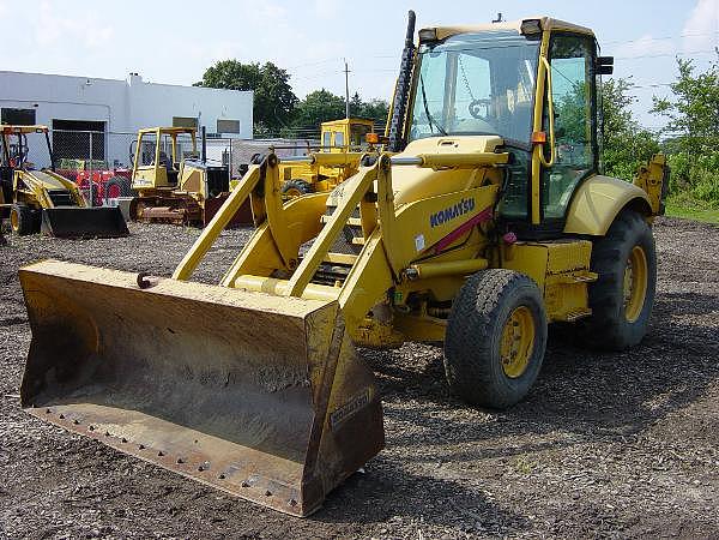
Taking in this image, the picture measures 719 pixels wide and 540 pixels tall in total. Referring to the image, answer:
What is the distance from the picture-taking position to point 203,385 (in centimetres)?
503

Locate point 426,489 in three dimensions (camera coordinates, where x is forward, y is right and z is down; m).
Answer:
(4.30, 0.34, 1.13)

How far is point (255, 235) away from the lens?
5938mm

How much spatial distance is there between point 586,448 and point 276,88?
68.7m

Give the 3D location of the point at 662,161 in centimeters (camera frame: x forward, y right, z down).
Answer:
(897, 326, -117)

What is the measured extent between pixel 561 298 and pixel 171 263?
24.9 ft

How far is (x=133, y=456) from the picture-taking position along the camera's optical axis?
4.67m

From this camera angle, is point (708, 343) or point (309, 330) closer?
point (309, 330)

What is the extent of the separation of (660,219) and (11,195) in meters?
15.2

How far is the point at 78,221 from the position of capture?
1631 centimetres

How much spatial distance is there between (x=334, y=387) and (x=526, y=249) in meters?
2.77

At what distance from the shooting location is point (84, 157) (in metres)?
36.6

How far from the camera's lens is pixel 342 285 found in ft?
18.7

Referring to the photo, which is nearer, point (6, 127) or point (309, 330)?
point (309, 330)

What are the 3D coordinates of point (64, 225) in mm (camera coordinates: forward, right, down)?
(16188, -5745, -874)

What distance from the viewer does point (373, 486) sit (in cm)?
431

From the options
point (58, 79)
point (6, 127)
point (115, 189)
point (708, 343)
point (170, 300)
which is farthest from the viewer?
point (58, 79)

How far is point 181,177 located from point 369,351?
46.4 ft

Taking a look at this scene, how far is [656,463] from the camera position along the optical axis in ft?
15.6

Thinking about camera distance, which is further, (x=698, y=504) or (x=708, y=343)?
(x=708, y=343)

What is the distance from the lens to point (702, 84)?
88.1 feet

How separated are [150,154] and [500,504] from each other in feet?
68.4

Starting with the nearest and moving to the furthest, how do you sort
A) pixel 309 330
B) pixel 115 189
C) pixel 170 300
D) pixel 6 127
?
pixel 309 330, pixel 170 300, pixel 6 127, pixel 115 189
